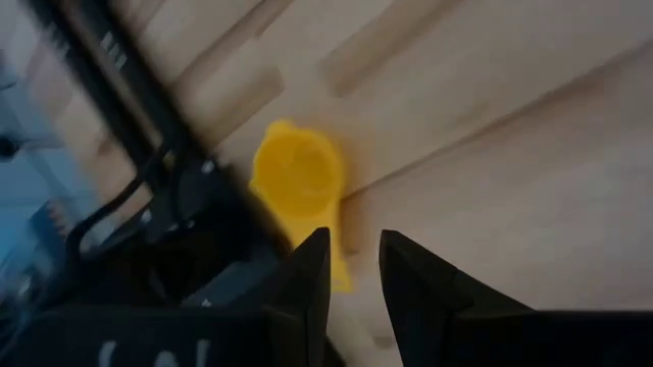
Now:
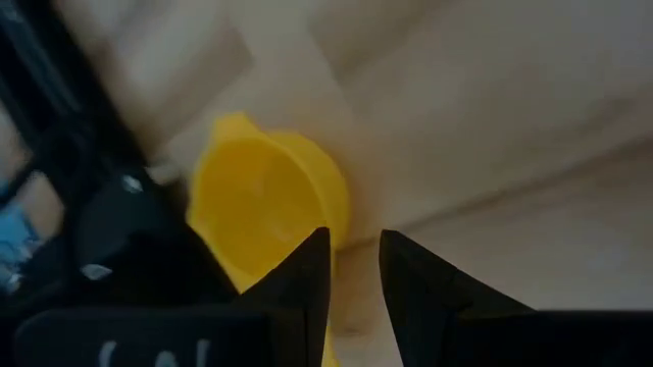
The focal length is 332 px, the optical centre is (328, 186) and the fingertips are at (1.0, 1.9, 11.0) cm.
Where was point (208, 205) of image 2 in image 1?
[263, 175]
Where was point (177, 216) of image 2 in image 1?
[235, 187]
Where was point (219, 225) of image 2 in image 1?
[270, 187]
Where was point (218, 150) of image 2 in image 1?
[270, 143]
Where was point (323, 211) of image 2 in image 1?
[334, 176]
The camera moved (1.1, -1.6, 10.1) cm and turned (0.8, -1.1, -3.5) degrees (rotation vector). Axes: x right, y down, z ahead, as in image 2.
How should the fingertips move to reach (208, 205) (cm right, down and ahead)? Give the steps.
Same point in image 1: (263, 175)
Lens distortion: small
With the camera's turn undone = (263, 175) rotated by (-0.8, 1.1, 3.5) degrees = (270, 176)
Shift in x = 270 - 208 = 62 px
Pixels from centre = 270 - 328 = -58 px
Depth = (focal length * move right - pixels from centre * move ahead) / shift = (332 * 1.1 - (-58) * 10.1) / 62 = (365.2 - (-585.8)) / 62 = 951 / 62 = 15.3 cm
Right of the camera = (x - centre x) * depth / focal length = (208 - 328) * 15.3 / 332 = -5.5 cm
Down from the camera = (y - centre y) * depth / focal length = (205 - 186) * 15.3 / 332 = 0.9 cm
From the fingertips = (right, down, depth) - fingertips = (-5.5, 0.9, 15.3) - (1.0, 1.9, 11.0) = (-6.5, -1.0, 4.3) cm
If I closed now, would that point be between the fingertips? no
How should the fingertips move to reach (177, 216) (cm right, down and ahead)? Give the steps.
Same point in image 1: (235, 187)
Lens distortion: small
With the camera's turn undone = (235, 187) rotated by (-0.8, 1.1, 3.5) degrees = (242, 186)
Shift in x = 242 - 177 = 65 px
Pixels from centre = 242 - 328 = -86 px
Depth = (focal length * move right - pixels from centre * move ahead) / shift = (332 * 1.1 - (-86) * 10.1) / 65 = (365.2 - (-868.6)) / 65 = 1233.8 / 65 = 19.0 cm
Right of the camera = (x - centre x) * depth / focal length = (177 - 328) * 19.0 / 332 = -8.6 cm
Down from the camera = (y - centre y) * depth / focal length = (216 - 186) * 19.0 / 332 = 1.7 cm
From the fingertips = (right, down, depth) - fingertips = (-8.6, 1.7, 19.0) - (1.0, 1.9, 11.0) = (-9.6, -0.2, 8.0) cm
If I closed now, would that point be between the fingertips? no
